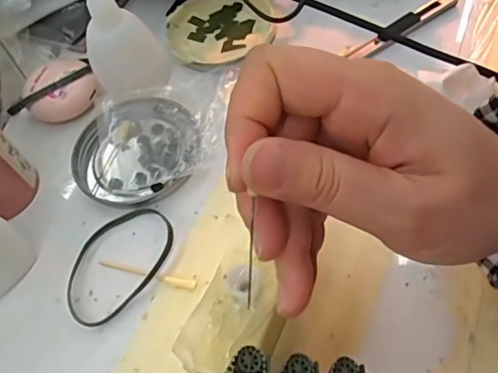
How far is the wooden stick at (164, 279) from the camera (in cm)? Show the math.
Endpoints: (100, 265), (196, 285)
True size ≈ 5.4 cm
Size in pixels = √((196 - 100)² + (285 - 265)²) = 98 px
Focal length ≈ 510 px
Distance from the camera = focal length · true size / size in pixels = 510 · 5.4 / 98 = 28.1 cm
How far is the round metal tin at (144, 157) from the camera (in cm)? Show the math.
Endpoints: (71, 151), (201, 151)
True size ≈ 8.2 cm
Size in pixels = 201 - 71 = 130 px
Distance from the camera = focal length · true size / size in pixels = 510 · 8.2 / 130 = 32.2 cm
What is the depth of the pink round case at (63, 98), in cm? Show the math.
Endpoints: (28, 110), (95, 76)
True size ≈ 5.1 cm
Size in pixels = √((95 - 28)² + (110 - 76)²) = 75 px
Distance from the camera = focal length · true size / size in pixels = 510 · 5.1 / 75 = 34.7 cm
